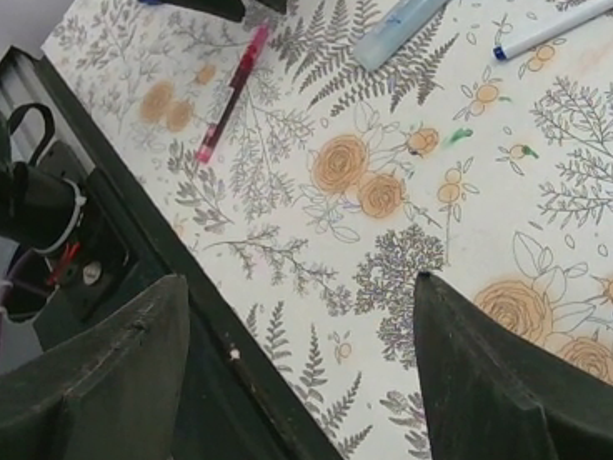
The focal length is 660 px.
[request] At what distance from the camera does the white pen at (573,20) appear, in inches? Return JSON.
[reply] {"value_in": 13.3}
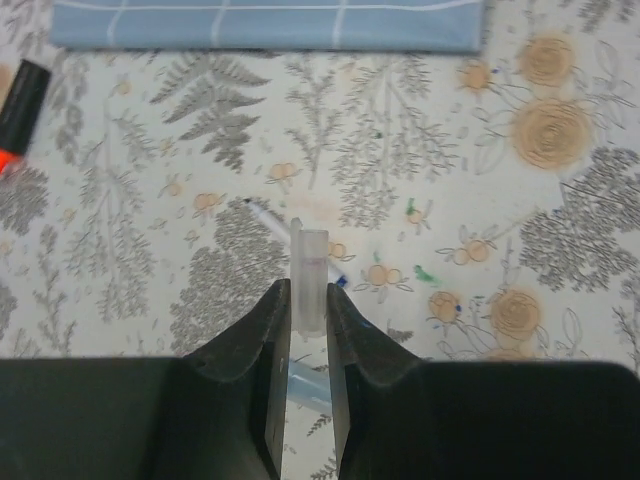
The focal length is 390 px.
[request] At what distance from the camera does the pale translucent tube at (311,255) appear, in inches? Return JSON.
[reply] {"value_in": 5.7}
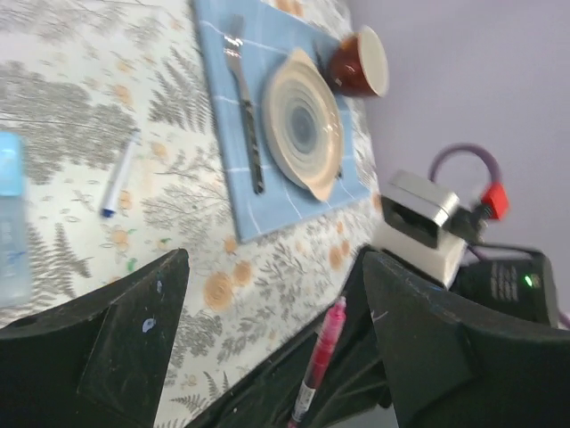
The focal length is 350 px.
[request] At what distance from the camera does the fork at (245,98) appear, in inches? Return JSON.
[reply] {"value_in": 16.8}
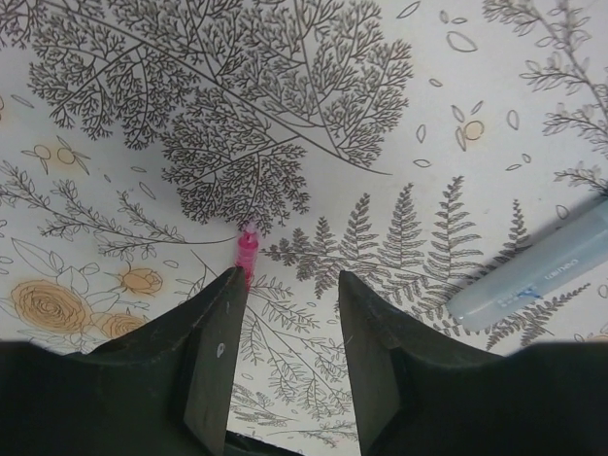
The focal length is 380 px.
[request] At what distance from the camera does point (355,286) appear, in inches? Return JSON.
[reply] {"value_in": 4.8}
